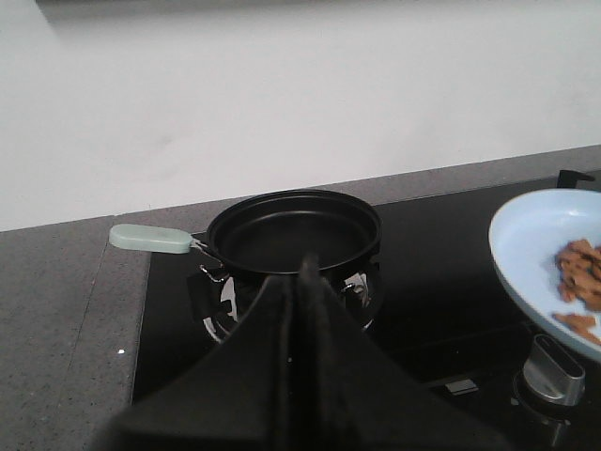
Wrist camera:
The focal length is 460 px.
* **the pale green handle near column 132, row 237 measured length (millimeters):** 63
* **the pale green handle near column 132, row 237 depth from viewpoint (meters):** 0.37
